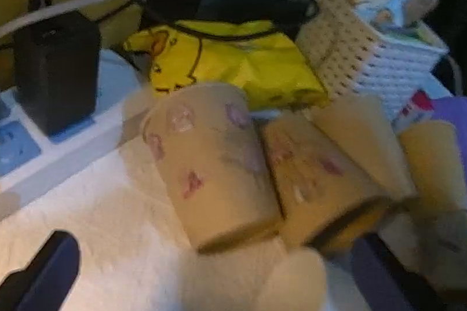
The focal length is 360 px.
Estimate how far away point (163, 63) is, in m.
0.23
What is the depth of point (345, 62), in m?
0.26
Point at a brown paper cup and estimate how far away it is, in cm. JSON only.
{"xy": [200, 135], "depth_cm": 18.9}
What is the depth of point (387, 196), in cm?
18.9
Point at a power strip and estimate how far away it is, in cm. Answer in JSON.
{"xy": [17, 164], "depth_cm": 18.0}
